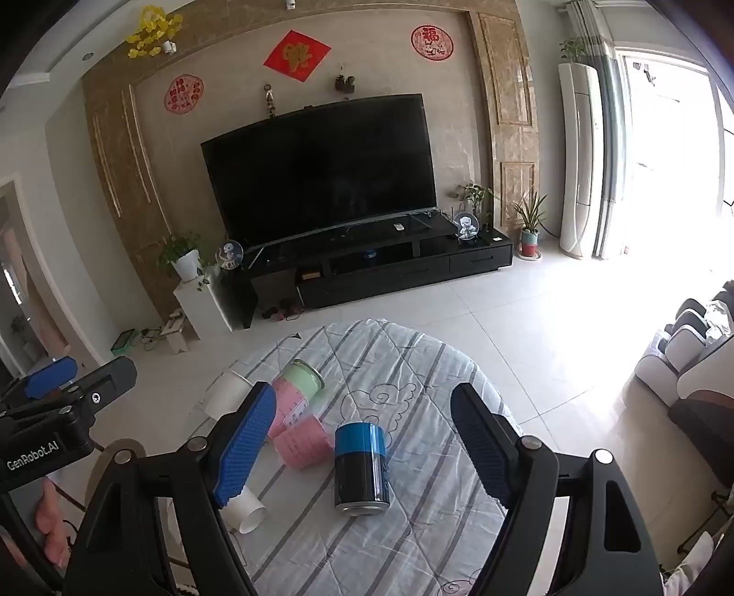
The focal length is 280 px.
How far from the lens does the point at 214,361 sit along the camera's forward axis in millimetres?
1664

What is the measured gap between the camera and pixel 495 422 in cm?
8.3

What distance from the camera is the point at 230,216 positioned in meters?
1.63

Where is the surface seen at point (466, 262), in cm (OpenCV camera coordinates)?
(73.0, -36.0, 185.4)

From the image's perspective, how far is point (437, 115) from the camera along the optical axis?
5.158ft

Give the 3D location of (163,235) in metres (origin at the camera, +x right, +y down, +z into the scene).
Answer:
(-1.461, -0.582, 1.657)

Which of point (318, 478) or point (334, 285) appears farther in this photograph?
point (334, 285)

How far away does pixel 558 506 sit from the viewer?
0.66 m

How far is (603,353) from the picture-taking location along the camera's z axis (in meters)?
1.14

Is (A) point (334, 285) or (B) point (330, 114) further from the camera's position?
(A) point (334, 285)

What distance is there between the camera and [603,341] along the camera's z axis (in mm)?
1204

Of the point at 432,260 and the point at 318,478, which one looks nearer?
the point at 318,478

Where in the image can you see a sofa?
[688,362]

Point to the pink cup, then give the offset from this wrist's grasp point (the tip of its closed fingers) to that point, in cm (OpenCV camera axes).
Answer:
(303,443), offset (-7.6, 13.0, 20.6)

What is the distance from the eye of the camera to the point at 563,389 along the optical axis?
1.07 metres

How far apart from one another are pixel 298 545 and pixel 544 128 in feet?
8.99

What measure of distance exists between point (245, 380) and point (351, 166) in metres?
1.56

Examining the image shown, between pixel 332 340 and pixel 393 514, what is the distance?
35.2cm

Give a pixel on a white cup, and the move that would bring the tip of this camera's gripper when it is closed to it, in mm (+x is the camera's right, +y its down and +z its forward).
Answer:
(227, 394), offset (-219, 95, 282)

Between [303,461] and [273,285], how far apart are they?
1.98m
